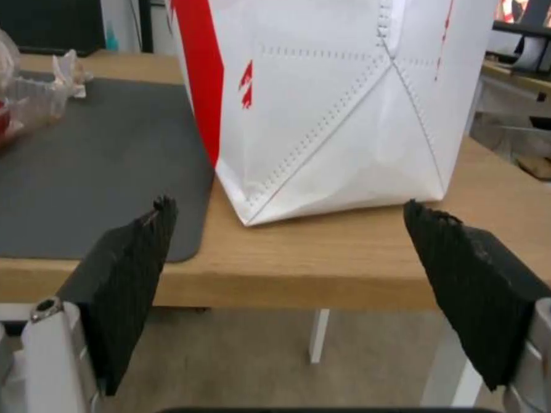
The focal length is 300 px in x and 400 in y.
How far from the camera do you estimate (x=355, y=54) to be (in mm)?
207

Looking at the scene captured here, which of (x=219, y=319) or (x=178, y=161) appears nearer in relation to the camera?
(x=178, y=161)

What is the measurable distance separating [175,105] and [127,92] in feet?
0.321

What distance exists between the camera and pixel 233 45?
0.196m

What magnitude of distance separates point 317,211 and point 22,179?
25.8 centimetres

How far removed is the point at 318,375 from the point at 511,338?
3.507ft

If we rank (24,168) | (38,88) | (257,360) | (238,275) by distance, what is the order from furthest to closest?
(257,360)
(38,88)
(24,168)
(238,275)

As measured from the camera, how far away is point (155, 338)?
42.67 inches

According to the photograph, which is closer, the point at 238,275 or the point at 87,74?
the point at 238,275

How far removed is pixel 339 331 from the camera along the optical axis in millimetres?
1213

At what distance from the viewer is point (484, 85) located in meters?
1.203

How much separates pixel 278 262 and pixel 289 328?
1046 millimetres

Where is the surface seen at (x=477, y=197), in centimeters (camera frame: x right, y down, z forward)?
(20.9, -0.7, 31.3)

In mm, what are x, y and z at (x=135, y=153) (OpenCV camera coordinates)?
(-149, -42, 315)

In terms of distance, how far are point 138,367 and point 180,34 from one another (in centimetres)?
98.8

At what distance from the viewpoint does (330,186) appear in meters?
0.232

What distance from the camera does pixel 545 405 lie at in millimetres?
74

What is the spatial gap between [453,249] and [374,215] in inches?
6.26

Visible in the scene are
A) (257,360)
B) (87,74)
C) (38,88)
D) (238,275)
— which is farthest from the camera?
(257,360)

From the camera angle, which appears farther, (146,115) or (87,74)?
(87,74)

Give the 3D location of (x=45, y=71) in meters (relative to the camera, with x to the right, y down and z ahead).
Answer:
(-0.405, -0.178, 0.517)

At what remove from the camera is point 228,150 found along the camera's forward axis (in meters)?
0.222

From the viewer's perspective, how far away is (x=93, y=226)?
222 millimetres
